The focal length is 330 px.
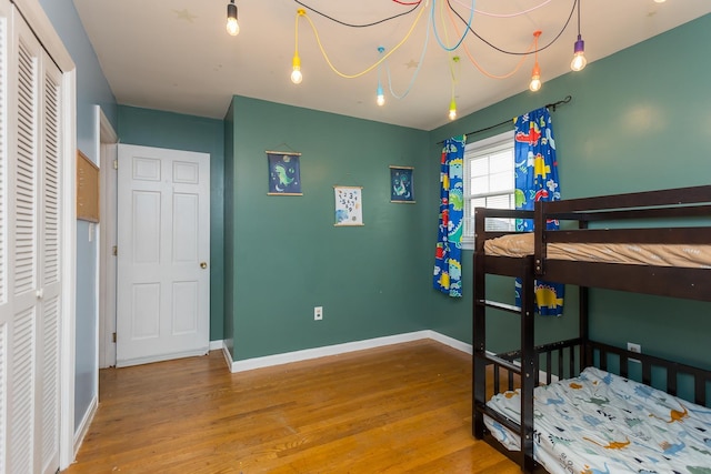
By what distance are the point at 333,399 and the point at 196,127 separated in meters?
3.04

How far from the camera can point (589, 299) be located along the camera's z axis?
244 cm

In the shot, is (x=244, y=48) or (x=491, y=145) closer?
(x=244, y=48)

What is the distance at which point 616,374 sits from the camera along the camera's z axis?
2.29 meters

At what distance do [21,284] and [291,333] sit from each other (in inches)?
86.2

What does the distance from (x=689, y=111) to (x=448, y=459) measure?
248 cm

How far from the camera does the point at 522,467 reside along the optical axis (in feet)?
5.62

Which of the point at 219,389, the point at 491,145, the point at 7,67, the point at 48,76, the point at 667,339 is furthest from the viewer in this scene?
the point at 491,145

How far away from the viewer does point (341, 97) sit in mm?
3041

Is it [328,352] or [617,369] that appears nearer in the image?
[617,369]

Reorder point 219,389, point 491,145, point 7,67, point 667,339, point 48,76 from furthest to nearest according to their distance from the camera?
point 491,145, point 219,389, point 667,339, point 48,76, point 7,67

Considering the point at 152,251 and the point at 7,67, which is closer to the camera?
the point at 7,67

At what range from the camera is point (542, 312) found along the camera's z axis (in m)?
2.61

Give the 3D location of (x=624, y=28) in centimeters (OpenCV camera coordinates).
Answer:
(166, -129, 202)

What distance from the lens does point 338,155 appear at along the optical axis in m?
3.47

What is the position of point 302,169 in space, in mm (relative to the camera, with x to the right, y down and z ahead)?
(-529, -679, 3285)

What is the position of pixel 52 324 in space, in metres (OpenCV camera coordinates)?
(-1.50, 0.44, 1.62)

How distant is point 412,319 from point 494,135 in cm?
218

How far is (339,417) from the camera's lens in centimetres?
221

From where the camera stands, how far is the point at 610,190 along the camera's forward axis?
2.33 meters

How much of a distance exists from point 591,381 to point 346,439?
169 centimetres

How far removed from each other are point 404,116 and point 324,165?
1.03 meters

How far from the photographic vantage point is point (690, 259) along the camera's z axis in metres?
1.23
